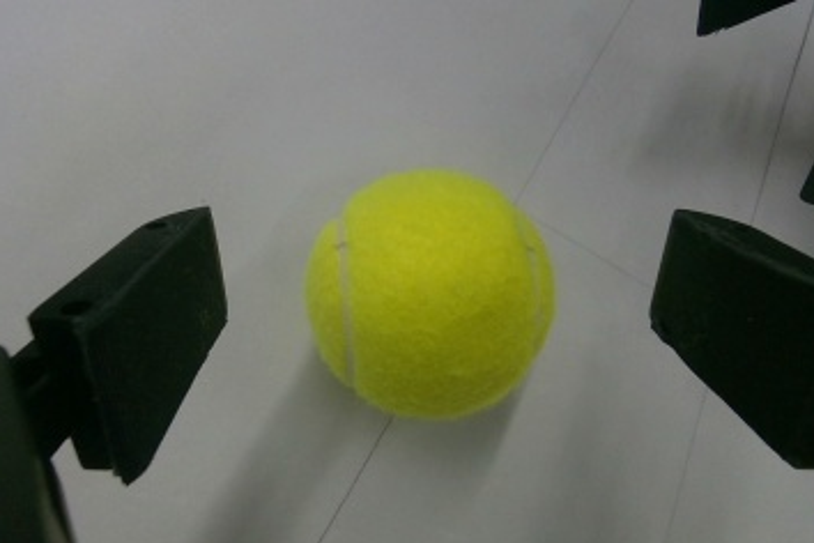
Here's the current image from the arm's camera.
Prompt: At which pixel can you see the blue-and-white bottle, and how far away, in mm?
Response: not visible

